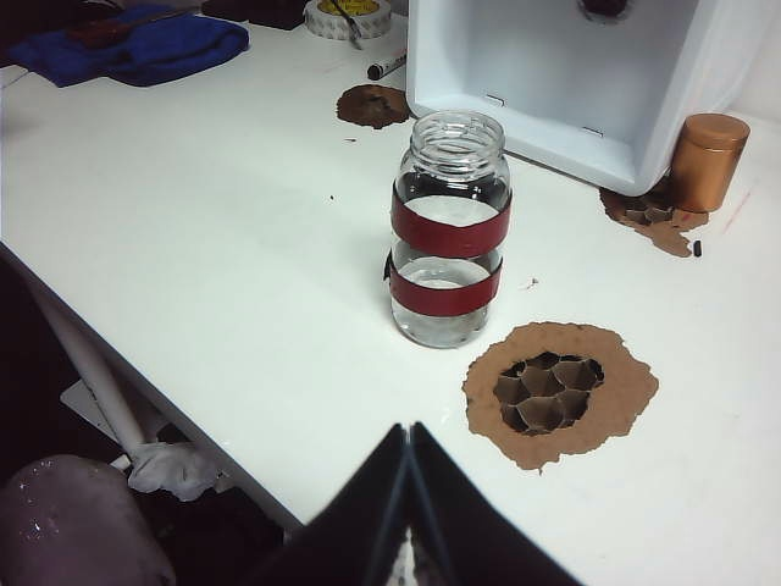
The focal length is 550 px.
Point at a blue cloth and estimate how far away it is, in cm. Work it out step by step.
Pixel: (166, 49)
Edge pixels: (28, 68), (248, 39)
Apparent span = √((248 − 28)² + (68 − 39)²) = 222 px
True span ≈ 25.2 cm
Distance from the camera = focal length × true span ÷ apparent span = 550 × 25.2 ÷ 222 = 62.4 cm
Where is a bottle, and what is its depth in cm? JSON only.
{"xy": [452, 188], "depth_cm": 26.9}
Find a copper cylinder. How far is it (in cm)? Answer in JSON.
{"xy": [712, 141], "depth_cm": 41.7}
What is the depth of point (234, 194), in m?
0.46
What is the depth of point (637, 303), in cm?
37.4
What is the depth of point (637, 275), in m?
0.40
